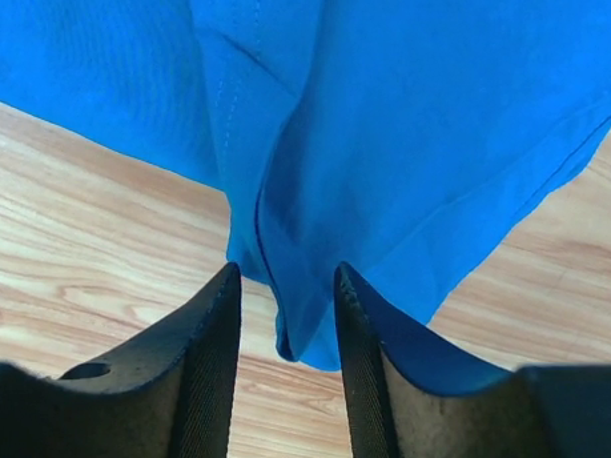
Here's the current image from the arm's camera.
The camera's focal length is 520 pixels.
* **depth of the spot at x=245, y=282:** 0.196 meters
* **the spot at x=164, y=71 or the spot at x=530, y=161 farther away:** The spot at x=530, y=161
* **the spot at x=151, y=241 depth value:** 0.181 meters
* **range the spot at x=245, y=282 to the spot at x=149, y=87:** 0.086 meters
